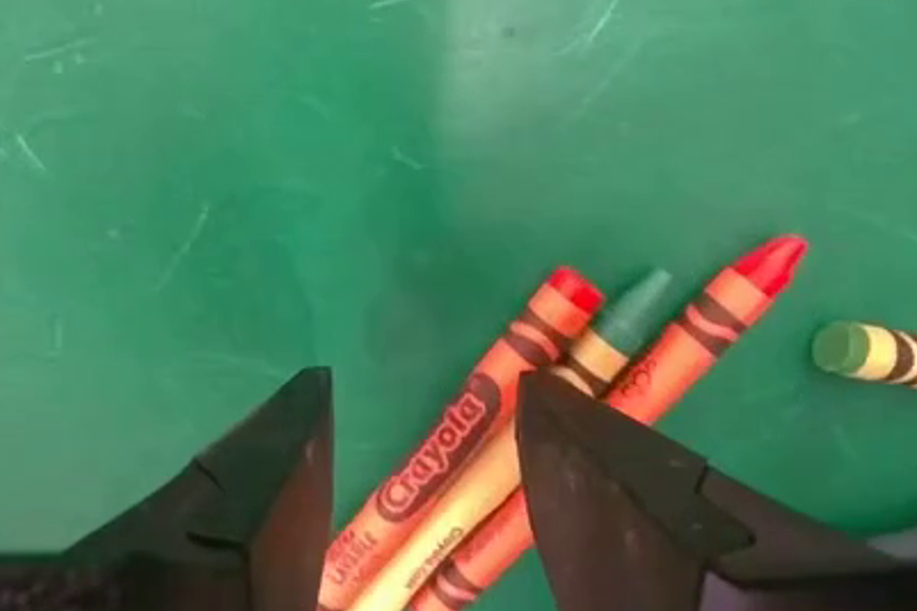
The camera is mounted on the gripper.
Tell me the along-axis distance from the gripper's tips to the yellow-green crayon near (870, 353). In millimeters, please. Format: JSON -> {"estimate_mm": 8}
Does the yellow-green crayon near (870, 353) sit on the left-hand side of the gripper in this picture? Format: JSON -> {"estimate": false}
